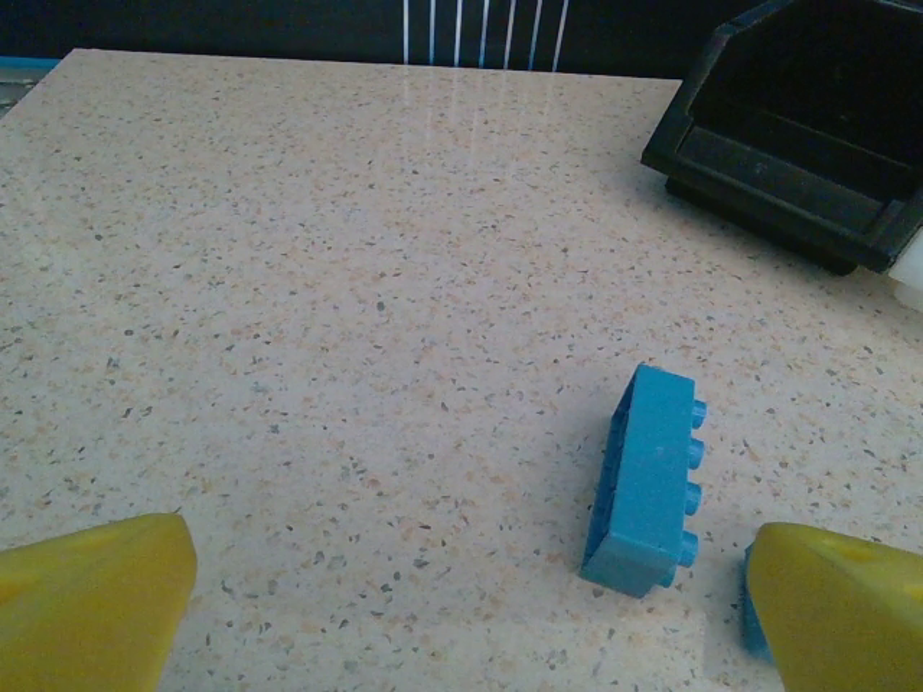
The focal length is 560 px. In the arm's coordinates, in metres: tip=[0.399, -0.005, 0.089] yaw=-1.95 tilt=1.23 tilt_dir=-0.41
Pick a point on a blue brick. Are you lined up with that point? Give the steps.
Blue brick: pixel (649, 480)
Going straight down, the gripper lands at: (444, 671)
Error right in the image: about 0.055 m
Error up in the image: about 0.041 m
Image right, in the arm's axes = (cos(yaw), sin(yaw)) = (cos(-1.95), sin(-1.95)) = (-0.370, -0.929)
Image up, in the arm's axes = (-sin(yaw), cos(yaw)) = (0.929, -0.370)
Move = error right * image right + error up * image up = 0.055 * (-0.370, -0.929) + 0.041 * (0.929, -0.370) = (0.018, -0.066) m
Target = tip + move = (0.399, -0.005) + (0.018, -0.066) = (0.417, -0.071) m
Distance to move = sqrt(0.018^2 + (-0.066)^2) = 0.068 m
Lined up (within 0.02 m)? 0.068 >= 0.02, so no
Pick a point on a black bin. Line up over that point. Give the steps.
Black bin: pixel (808, 144)
Going straight down, the gripper lands at: (444, 671)
Error right in the image: about 0.213 m
Error up in the image: about 0.287 m
Image right, in the arm's axes = (cos(yaw), sin(yaw)) = (cos(-1.95), sin(-1.95)) = (-0.370, -0.929)
Image up, in the arm's axes = (-sin(yaw), cos(yaw)) = (0.929, -0.370)
Move = error right * image right + error up * image up = 0.213 * (-0.370, -0.929) + 0.287 * (0.929, -0.370) = (0.188, -0.304) m
Target = tip + move = (0.399, -0.005) + (0.188, -0.304) = (0.587, -0.309) m
Distance to move = sqrt(0.188^2 + (-0.304)^2) = 0.357 m
Lined up before the move (within 0.02 m)? 0.357 >= 0.02, so no
